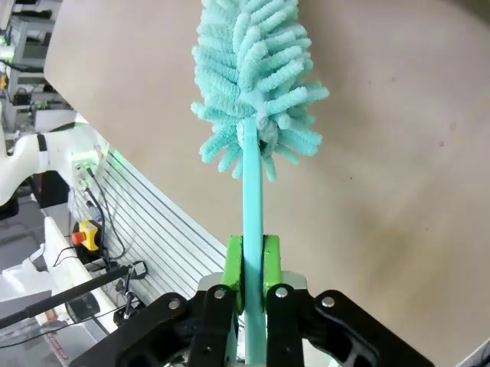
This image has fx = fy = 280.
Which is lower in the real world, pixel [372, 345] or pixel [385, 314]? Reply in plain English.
It's pixel [385, 314].
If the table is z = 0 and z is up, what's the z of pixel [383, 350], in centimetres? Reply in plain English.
It's 22.7 cm up.
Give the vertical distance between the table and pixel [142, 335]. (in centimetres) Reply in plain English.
Its height is 25.7 cm.
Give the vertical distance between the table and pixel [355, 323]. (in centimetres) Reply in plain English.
Its height is 21.9 cm.
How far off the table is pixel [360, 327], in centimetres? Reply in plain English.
Its height is 22.0 cm.
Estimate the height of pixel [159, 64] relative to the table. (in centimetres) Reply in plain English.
It's 0.0 cm up.
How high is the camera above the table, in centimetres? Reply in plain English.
The camera is at 30.0 cm.
